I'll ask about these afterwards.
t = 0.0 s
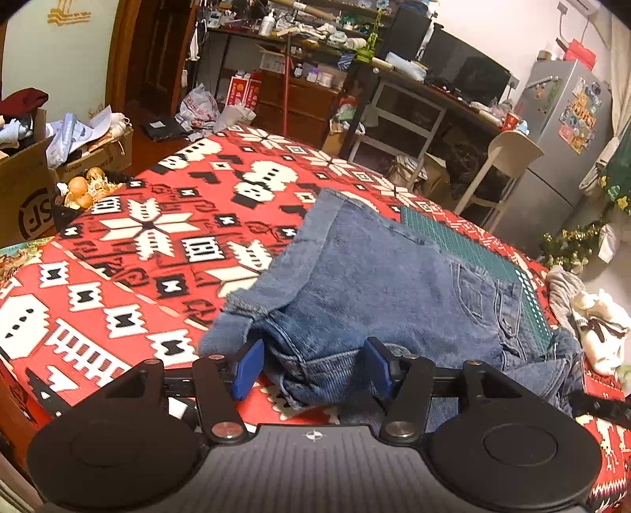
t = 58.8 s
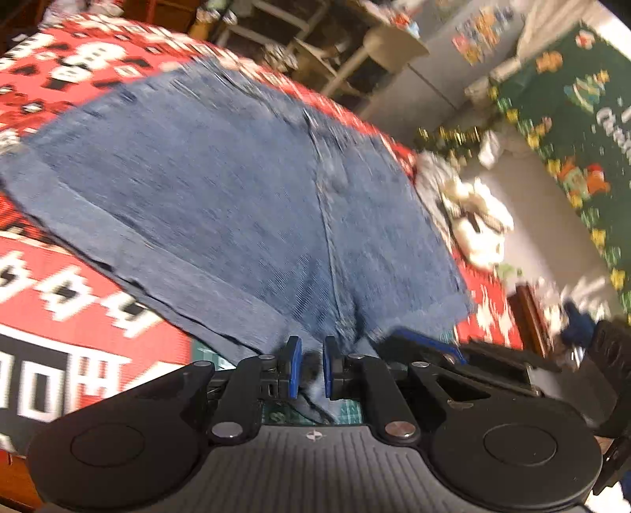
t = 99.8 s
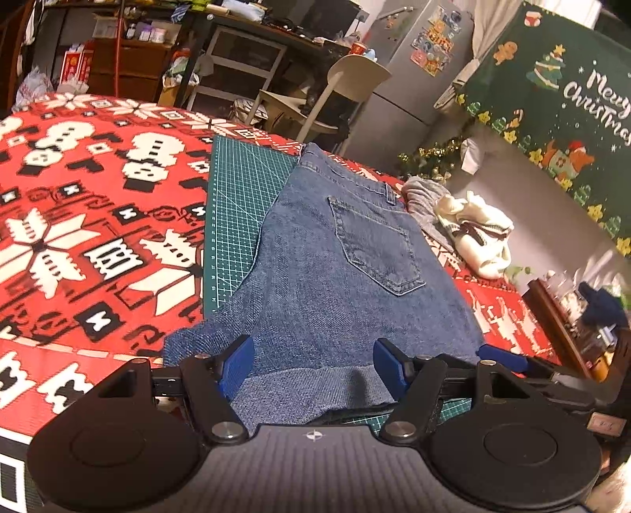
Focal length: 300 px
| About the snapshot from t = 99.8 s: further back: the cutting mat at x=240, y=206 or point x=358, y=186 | Point x=358, y=186 |
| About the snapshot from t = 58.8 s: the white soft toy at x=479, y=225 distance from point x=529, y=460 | 51.7 cm |
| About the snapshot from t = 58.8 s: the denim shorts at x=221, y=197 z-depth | 20.9 cm |
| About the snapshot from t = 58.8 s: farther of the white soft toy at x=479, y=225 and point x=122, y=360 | The white soft toy at x=479, y=225 |
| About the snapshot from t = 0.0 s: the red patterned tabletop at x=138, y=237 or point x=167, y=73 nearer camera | The red patterned tabletop at x=138, y=237 |
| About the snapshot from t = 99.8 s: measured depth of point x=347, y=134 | 116.2 cm |
